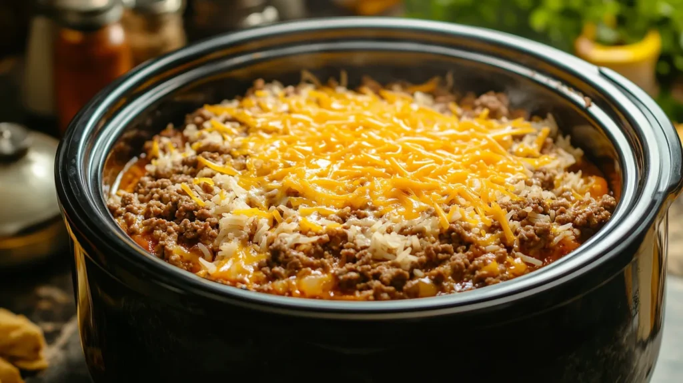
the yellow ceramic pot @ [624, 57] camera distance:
0.916 m
